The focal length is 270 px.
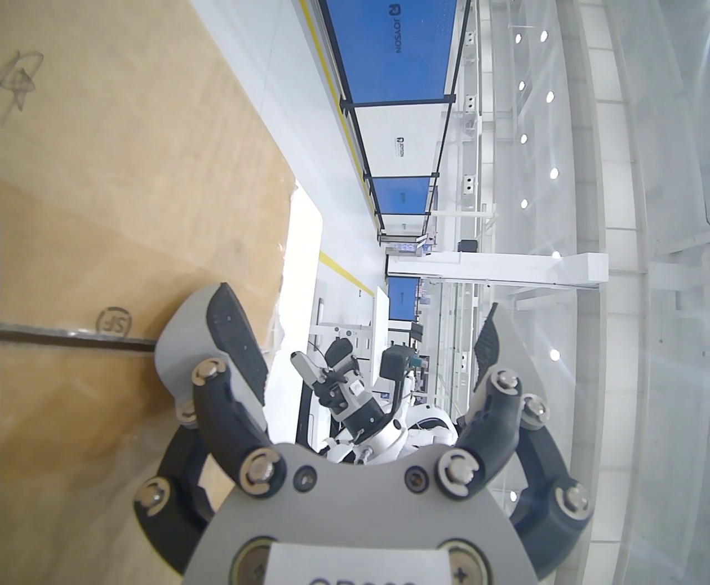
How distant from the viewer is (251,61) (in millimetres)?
1262

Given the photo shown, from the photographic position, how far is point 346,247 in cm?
334.0

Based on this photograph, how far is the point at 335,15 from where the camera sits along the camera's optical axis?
1.830 meters

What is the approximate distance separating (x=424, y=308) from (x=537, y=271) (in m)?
2.758

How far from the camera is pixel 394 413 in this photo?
14.34 inches

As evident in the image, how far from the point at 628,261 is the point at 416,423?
4604 millimetres

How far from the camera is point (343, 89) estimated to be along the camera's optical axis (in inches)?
97.99

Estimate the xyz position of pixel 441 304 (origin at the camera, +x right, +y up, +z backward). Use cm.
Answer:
(204.0, -32.4, -681.2)

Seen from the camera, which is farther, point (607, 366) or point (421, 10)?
point (607, 366)

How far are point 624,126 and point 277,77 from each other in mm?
5746

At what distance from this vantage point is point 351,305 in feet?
12.276

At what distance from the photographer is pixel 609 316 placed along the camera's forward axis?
3861 mm

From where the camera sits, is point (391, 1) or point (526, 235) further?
point (526, 235)

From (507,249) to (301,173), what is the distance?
17.089 feet

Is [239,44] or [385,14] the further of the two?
[385,14]

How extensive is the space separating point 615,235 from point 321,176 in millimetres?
4646

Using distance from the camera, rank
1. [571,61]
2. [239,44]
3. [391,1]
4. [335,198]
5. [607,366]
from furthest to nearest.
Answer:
[571,61] > [607,366] > [335,198] > [391,1] > [239,44]

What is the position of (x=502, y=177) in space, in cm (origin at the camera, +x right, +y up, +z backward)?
(309.7, 254.5, -576.4)

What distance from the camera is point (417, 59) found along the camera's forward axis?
6.972 feet

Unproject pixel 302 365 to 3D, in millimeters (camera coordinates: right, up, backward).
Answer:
(-79, -98, -355)

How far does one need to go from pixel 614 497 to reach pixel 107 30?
5.907 metres

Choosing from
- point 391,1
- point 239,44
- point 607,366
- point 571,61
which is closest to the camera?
point 239,44

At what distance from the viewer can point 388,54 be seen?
210.4 cm
